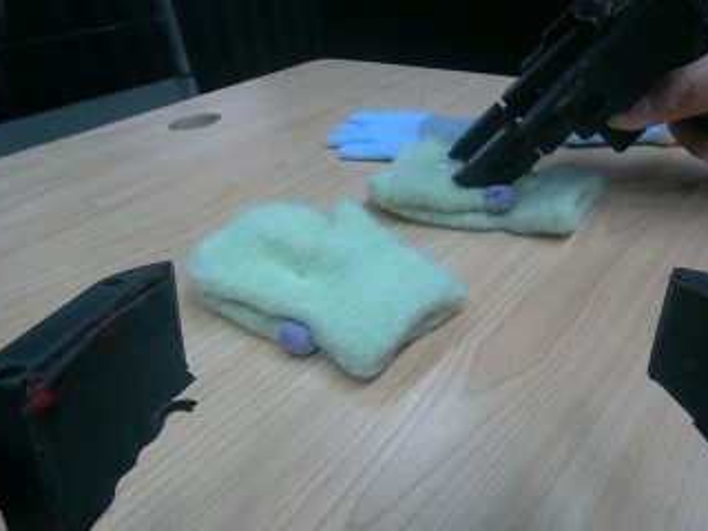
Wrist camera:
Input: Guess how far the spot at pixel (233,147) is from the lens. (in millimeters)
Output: Approximately 393 mm.
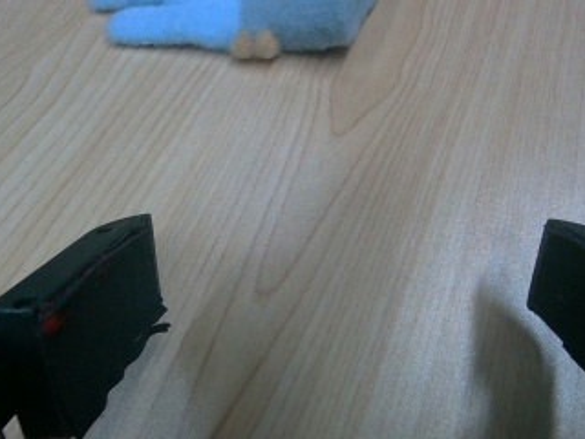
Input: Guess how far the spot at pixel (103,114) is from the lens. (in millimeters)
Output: Approximately 148 mm.
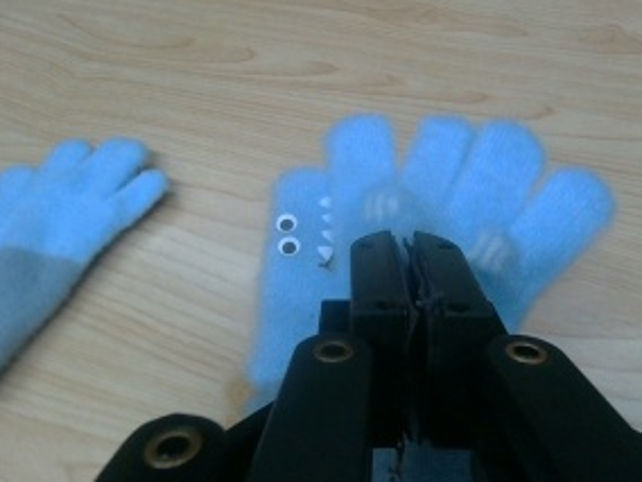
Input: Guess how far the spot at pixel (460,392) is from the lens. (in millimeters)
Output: Approximately 78 mm.
